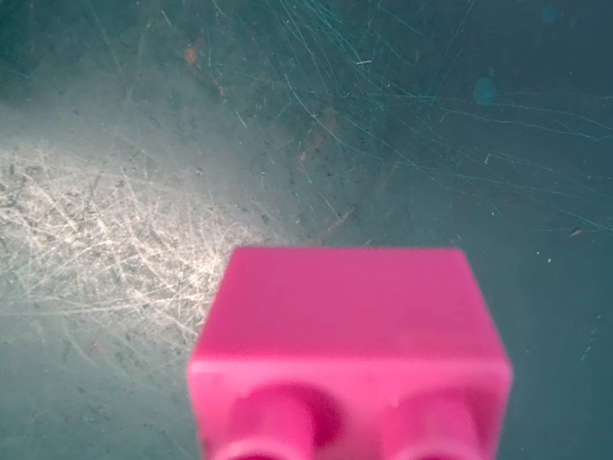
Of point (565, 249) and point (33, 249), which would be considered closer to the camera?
point (33, 249)

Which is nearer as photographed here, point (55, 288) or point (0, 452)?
point (55, 288)

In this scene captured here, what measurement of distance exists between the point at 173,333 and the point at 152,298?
0.021 metres

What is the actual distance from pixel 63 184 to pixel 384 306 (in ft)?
0.607

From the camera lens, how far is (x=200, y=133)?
0.196 meters

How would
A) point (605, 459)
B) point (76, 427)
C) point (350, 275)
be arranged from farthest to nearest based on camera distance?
point (605, 459) → point (76, 427) → point (350, 275)

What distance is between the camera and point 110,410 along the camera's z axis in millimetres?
232

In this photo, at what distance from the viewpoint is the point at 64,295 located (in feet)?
0.699

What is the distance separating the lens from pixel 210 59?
7.37 inches

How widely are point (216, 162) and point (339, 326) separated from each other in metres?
0.153

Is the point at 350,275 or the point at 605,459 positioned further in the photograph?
the point at 605,459

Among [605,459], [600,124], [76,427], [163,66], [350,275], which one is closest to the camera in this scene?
[350,275]

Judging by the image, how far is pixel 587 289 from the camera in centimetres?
23.4

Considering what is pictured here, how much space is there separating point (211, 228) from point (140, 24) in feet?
0.300

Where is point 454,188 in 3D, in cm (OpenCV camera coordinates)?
(7.7, -2.1, 21.2)

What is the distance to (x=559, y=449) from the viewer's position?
0.860ft

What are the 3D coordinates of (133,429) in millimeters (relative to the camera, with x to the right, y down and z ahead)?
(-90, 97, 236)

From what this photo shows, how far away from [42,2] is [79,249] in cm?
10.3

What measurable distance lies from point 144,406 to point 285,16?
0.197 m

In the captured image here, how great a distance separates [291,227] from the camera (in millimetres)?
212

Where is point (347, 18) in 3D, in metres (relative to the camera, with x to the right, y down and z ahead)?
(0.020, -0.092, 0.186)

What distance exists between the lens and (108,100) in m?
0.189

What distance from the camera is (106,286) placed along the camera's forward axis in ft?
0.699
